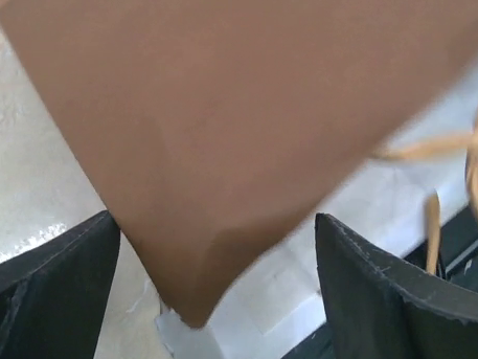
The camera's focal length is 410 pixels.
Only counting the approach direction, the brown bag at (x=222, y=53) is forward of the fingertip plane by 4.6 cm.
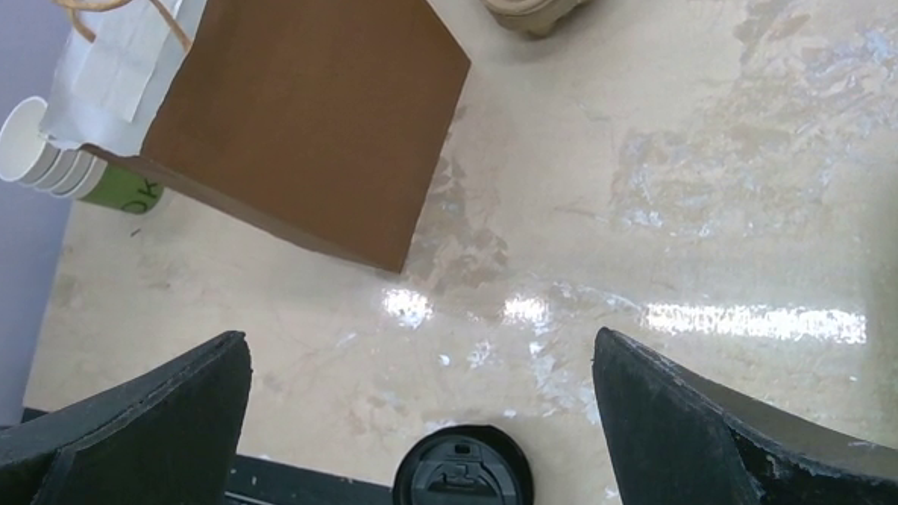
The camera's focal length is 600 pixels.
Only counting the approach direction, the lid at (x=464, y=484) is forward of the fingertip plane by 7.0 cm.
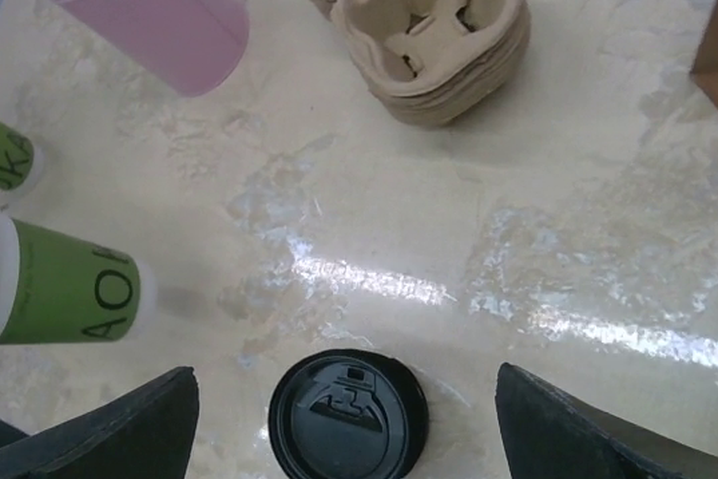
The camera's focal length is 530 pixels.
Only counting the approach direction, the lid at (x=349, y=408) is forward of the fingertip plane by 8.1 cm.
